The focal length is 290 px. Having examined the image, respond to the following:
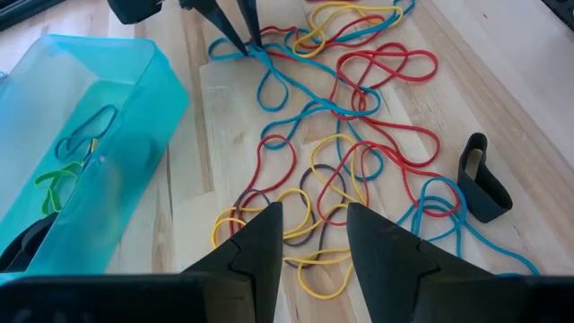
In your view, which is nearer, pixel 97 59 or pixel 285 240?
pixel 285 240

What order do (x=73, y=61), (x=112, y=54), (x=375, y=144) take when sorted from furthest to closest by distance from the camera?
(x=73, y=61) > (x=112, y=54) > (x=375, y=144)

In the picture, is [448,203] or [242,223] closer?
[448,203]

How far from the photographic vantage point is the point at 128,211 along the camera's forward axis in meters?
0.267

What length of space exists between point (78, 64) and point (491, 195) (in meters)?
0.438

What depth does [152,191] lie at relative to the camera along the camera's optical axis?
0.903 ft

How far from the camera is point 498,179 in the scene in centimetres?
19.9

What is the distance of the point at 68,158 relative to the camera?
0.323m

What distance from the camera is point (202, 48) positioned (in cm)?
33.8

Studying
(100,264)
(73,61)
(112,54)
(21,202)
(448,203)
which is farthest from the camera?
(73,61)

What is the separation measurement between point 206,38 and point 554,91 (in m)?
0.336

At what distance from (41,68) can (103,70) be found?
0.062 m

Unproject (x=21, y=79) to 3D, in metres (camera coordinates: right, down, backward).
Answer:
(-0.293, -0.093, -0.315)

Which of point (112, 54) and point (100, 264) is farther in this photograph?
point (112, 54)

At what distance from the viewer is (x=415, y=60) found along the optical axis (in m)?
0.254

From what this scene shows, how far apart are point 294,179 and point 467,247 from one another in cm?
13.0

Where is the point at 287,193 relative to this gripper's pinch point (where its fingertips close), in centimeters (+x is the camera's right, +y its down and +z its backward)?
(-1.2, 0.4, -12.7)

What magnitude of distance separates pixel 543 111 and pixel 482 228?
10.1 centimetres

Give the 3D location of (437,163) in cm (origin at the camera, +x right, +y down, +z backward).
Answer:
(10.9, 0.0, -21.4)

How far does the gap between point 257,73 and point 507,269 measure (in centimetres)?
26.1

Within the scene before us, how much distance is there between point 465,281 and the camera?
0.151 ft

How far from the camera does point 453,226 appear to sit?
0.194 metres

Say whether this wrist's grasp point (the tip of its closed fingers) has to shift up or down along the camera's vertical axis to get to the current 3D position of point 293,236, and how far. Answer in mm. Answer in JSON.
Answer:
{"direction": "down", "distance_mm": 35}

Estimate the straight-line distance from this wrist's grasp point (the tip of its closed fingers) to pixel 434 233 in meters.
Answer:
0.127

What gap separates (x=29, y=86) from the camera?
32.6 centimetres

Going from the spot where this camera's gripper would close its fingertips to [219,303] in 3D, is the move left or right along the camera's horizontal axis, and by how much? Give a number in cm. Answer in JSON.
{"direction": "left", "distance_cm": 1.9}

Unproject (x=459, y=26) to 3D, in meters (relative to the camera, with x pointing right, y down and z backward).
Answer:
(0.152, -0.123, -0.256)
